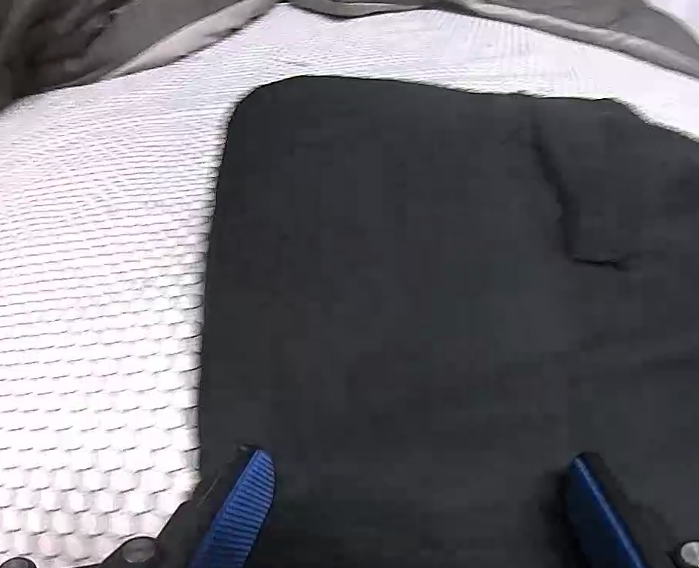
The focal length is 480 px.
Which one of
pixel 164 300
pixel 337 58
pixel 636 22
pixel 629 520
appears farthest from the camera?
pixel 636 22

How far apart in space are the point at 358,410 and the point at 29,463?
0.133 metres

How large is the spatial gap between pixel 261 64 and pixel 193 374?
14.57 inches

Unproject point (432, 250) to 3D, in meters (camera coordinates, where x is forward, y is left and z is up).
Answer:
(0.190, -0.033, 0.014)

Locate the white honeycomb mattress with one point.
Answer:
[8,324]

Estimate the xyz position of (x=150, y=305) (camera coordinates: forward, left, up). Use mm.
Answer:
(205, 91, -8)

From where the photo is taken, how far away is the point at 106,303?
0.680 feet

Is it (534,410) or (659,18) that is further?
(659,18)

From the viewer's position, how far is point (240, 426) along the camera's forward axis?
14.5 cm

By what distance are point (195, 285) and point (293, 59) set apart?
335 millimetres

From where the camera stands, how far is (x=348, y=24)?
0.544 m

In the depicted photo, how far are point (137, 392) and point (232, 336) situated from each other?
49 mm

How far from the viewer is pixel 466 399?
0.485 feet

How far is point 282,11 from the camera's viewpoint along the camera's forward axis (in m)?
0.587

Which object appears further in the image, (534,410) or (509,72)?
(509,72)

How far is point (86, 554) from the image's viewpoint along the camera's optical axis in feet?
0.413

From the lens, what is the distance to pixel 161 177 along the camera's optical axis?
0.289 metres

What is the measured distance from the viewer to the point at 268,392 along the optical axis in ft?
0.501
